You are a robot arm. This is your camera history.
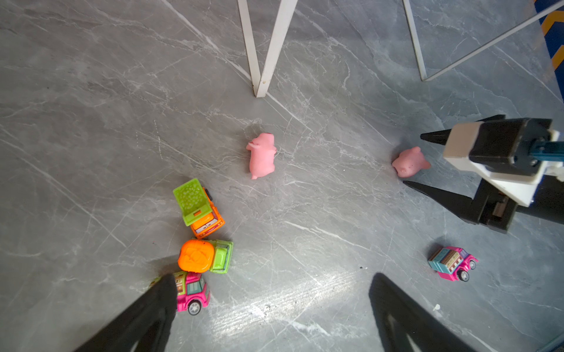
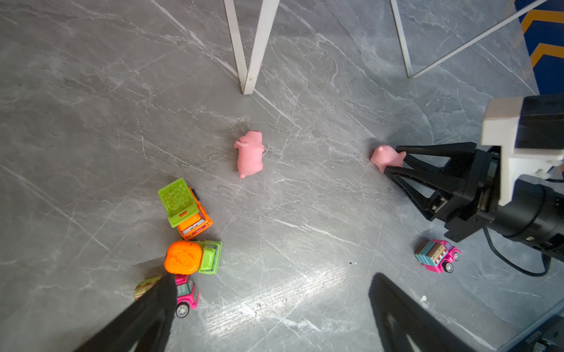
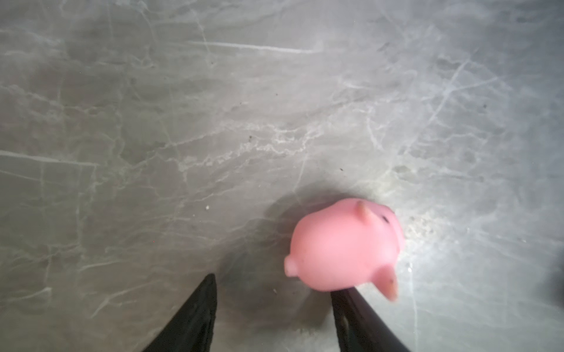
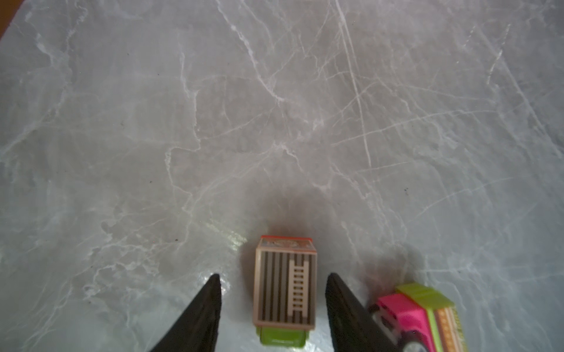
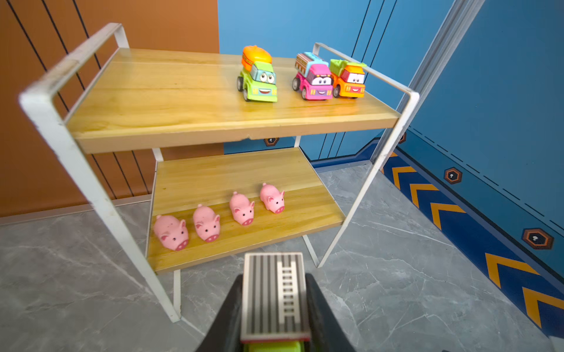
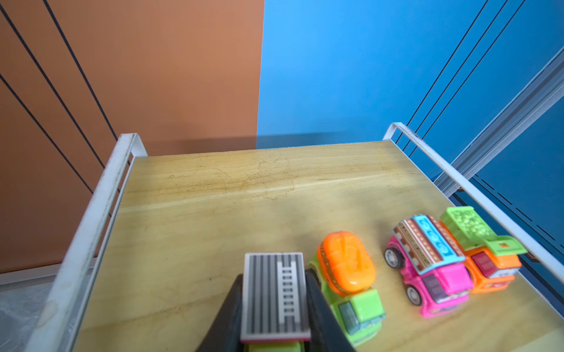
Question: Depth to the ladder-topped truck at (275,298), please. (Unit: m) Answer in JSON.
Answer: {"answer_m": 0.077}

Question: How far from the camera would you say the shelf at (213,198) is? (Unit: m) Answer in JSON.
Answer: {"answer_m": 0.163}

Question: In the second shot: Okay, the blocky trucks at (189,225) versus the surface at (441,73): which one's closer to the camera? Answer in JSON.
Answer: {"answer": "blocky trucks at (189,225)"}

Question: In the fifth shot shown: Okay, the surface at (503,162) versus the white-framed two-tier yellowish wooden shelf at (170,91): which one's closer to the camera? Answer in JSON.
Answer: {"answer": "white-framed two-tier yellowish wooden shelf at (170,91)"}

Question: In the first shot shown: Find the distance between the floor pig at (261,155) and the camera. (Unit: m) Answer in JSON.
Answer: {"answer_m": 0.210}

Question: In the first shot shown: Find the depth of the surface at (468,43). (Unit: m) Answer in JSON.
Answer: {"answer_m": 0.367}

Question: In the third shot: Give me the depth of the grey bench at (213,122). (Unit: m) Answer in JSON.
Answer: {"answer_m": 0.102}

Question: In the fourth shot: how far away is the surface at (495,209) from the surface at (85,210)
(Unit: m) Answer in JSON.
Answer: {"answer_m": 0.249}

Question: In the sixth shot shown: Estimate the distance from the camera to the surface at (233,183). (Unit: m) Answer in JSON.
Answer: {"answer_m": 0.176}

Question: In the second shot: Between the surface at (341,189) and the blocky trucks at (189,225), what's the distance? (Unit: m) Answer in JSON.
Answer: {"answer_m": 0.191}

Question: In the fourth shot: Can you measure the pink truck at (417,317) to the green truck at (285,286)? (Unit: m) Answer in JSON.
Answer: {"answer_m": 0.061}

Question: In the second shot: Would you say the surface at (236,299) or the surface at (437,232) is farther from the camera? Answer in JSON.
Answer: {"answer": "surface at (437,232)"}

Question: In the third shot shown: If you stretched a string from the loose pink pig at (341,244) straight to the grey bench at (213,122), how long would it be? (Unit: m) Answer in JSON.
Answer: {"answer_m": 0.080}

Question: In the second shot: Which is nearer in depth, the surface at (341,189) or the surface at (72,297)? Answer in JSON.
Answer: {"answer": "surface at (72,297)"}

